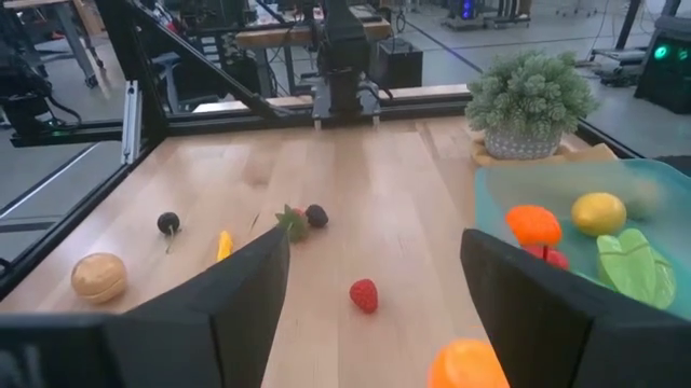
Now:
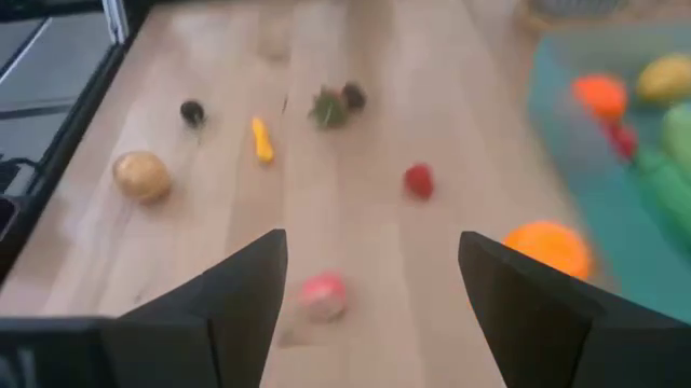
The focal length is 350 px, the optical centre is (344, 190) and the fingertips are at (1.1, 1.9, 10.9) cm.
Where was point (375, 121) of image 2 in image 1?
[334, 240]
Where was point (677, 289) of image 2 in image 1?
out of view
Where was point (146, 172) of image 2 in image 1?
[103, 273]
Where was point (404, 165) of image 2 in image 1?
[352, 281]
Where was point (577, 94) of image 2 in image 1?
[512, 220]
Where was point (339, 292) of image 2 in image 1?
out of view
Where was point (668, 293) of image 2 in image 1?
out of view
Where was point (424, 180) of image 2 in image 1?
[369, 295]
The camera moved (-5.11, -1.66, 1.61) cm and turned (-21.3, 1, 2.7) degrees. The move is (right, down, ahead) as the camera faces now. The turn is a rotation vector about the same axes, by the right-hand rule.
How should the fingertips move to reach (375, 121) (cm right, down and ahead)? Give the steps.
Same point in image 1: (334, 240)
Lens distortion: small
With the camera's turn undone = (334, 240) rotated by (21.3, -1, -2.7) degrees = (327, 109)
Disparity in x = 327 - 375 = -48 px
Pixels from centre = 327 - 344 = -17 px
Depth = (focal length · move right - pixels from centre · move ahead) / disparity = (350 · (-5.11) - (-17) · 1.61) / (-48) = (-1788.5 - (-27.37)) / (-48) = -1761.13 / (-48) = 36.7 cm
Right of the camera = (x - centre x) · depth / focal length = (375 - 344) · 36.7 / 350 = 3.3 cm
Down from the camera = (y - centre y) · depth / focal length = (121 - 190) · 36.7 / 350 = -7.2 cm
From the fingertips = (right, down, depth) - fingertips = (3.3, -7.2, 36.7) - (1.1, 1.9, 10.9) = (2.2, -9.1, 25.8) cm
Between the fingers? no
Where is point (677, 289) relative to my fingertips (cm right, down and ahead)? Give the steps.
Same point in image 1: out of view, so can't triangulate
Estimated depth ≈ 19.3 cm
Right of the camera ≈ 18.6 cm
Down from the camera ≈ 5.6 cm
From the fingertips = (right, down, depth) - fingertips = (18.6, 5.6, 19.3) - (1.1, 1.9, 10.9) = (17.5, 3.7, 8.4) cm
Between the fingers? no
